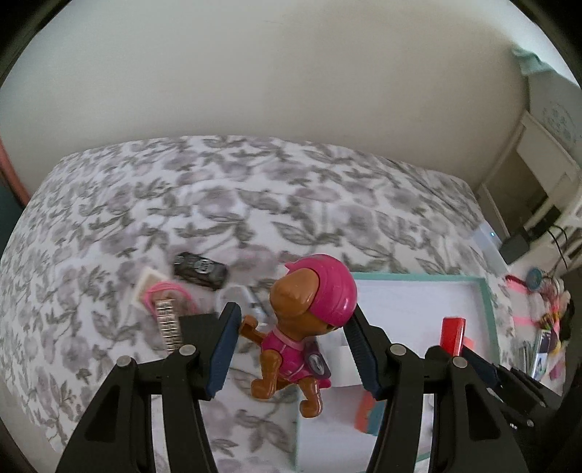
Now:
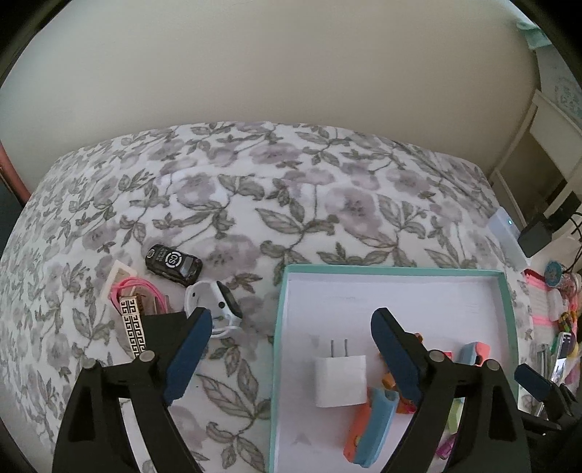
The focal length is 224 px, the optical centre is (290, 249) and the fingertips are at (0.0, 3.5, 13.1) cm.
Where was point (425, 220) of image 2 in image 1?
[416, 234]
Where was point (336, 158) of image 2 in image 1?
[340, 176]
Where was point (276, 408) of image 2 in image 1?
[300, 391]
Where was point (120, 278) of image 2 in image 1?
[151, 283]
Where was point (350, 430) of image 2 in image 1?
[360, 406]
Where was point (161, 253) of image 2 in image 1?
[190, 260]
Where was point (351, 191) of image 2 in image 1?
[353, 208]
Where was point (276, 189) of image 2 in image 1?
[291, 205]
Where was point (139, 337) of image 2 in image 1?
[175, 336]
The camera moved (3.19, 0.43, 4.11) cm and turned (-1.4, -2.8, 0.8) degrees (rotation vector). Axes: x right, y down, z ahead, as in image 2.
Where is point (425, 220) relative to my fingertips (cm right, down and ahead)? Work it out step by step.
Match in image 1: (416, 234)
Lens distortion: too large to triangulate
Estimated depth ≈ 25.7 cm
Right of the camera ≈ 18.1 cm
Down from the camera ≈ -3.9 cm
Offset = (right, down, depth) − fingertips = (18.1, -3.9, 25.7) − (0.0, 3.5, 13.1) = (18.1, -7.4, 12.6) cm
Would the fingertips close on that exact spot? no
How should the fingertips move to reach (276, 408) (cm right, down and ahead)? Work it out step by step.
Match in image 1: (300, 391)
Lens distortion: too large to triangulate
Estimated depth ≈ 14.9 cm
Right of the camera ≈ -1.1 cm
Down from the camera ≈ 12.9 cm
Offset = (right, down, depth) − fingertips = (-1.1, 12.9, 14.9) − (0.0, 3.5, 13.1) = (-1.1, 9.4, 1.8) cm
Would the fingertips close on that exact spot? no
